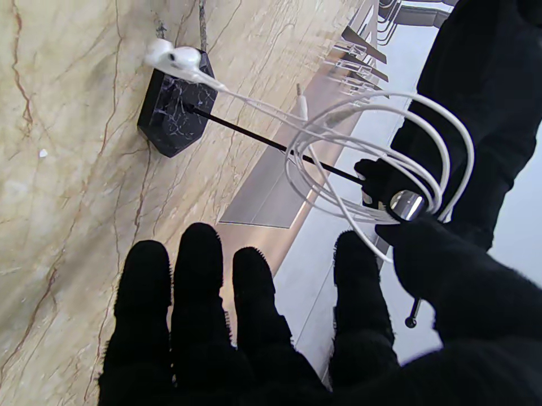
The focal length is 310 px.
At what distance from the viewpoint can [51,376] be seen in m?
0.30

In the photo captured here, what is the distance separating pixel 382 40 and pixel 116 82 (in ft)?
3.22

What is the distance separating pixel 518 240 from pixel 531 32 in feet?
2.14

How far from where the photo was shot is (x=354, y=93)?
0.80 metres

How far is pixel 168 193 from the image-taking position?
34.8 centimetres

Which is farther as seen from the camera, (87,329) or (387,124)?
(387,124)

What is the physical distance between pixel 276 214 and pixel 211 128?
0.935 ft

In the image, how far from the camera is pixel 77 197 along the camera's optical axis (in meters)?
0.23

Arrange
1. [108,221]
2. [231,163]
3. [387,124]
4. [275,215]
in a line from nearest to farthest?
[108,221], [231,163], [275,215], [387,124]

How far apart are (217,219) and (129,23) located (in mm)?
362

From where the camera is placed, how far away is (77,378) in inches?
13.64

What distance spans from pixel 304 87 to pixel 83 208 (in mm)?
533

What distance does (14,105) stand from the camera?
0.16m

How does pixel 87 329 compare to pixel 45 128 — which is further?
pixel 87 329

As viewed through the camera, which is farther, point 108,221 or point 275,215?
point 275,215

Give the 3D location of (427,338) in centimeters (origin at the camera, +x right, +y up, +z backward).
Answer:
(28.7, -25.0, -55.8)

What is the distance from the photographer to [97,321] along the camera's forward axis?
33.3 centimetres

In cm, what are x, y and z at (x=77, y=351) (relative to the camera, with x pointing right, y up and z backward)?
(-20.2, -15.5, -32.4)

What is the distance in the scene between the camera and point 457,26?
0.17 meters

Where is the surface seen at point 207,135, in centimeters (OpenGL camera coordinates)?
(-7.5, 8.1, -36.7)

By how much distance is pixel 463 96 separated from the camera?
0.16 m

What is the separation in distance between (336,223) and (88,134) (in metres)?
0.49

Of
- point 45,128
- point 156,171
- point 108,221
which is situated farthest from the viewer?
point 156,171
